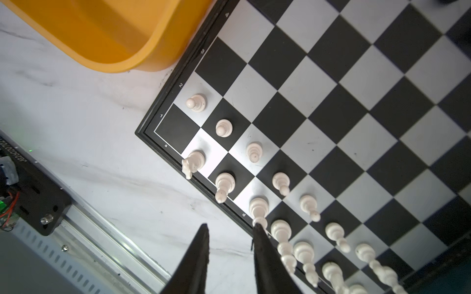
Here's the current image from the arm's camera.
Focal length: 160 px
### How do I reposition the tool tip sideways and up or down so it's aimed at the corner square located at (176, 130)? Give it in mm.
left 52 mm, up 19 mm

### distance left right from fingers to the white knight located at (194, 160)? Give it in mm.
left 31 mm

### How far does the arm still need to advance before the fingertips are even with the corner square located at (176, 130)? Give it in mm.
93 mm

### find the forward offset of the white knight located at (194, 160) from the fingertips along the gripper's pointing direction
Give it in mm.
68 mm

